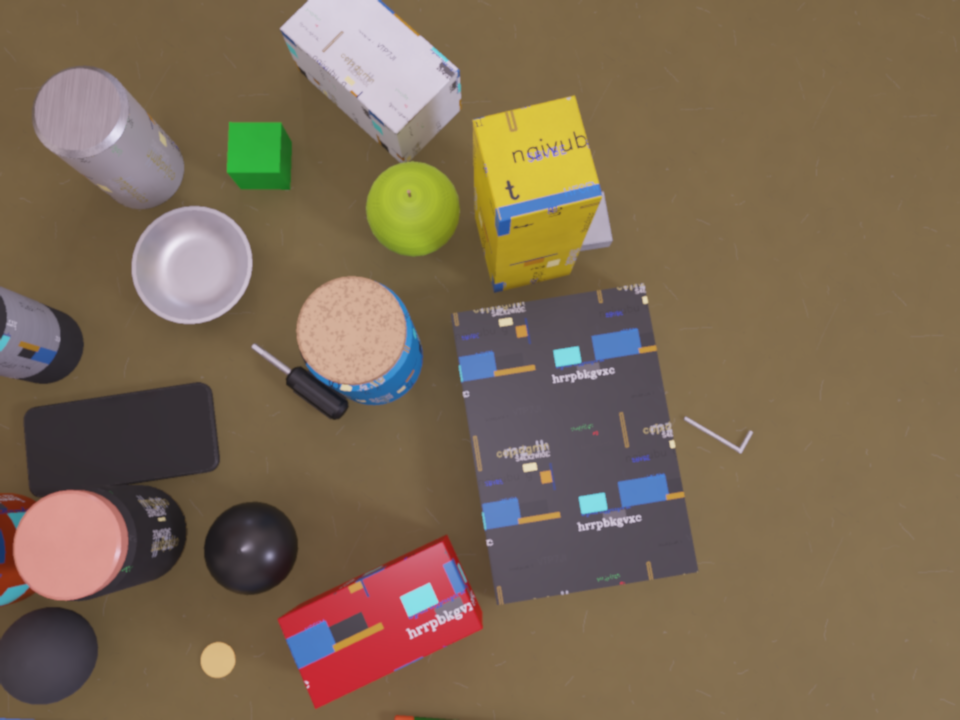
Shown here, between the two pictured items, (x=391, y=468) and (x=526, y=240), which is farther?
(x=391, y=468)

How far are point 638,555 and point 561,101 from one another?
1.076 ft

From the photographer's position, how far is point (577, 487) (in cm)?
65.7

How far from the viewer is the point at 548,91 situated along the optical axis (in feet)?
2.400

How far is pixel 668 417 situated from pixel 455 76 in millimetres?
300

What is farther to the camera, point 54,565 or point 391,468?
point 391,468

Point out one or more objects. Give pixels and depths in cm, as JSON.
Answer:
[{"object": "can", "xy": [107, 137], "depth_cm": 59.9}, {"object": "ball", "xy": [251, 548], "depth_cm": 61.7}]

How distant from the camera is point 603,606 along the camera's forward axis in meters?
0.676

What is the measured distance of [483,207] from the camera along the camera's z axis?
60.3 cm

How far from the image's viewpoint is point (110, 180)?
64.6 cm

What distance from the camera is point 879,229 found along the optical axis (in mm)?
715

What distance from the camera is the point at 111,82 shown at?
0.604 metres

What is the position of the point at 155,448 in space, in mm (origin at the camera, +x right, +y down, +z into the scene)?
(-249, 68, 684)

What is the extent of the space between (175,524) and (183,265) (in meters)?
0.203

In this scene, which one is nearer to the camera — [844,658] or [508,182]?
[508,182]

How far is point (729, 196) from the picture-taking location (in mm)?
719

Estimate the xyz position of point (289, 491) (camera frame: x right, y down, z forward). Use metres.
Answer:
(-0.147, 0.101, 0.688)

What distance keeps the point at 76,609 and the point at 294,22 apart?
0.472 metres
